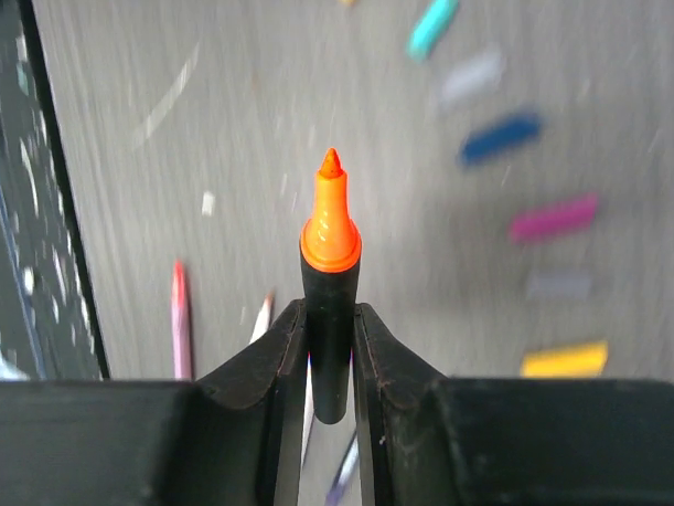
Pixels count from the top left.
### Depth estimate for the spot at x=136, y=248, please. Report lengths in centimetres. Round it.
31 cm

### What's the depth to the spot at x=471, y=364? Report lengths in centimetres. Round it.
26 cm

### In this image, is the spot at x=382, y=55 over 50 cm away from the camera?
no

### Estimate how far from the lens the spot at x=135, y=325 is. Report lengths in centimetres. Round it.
33 cm

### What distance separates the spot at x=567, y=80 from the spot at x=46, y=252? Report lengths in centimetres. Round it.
38 cm

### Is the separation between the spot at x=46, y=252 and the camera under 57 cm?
yes

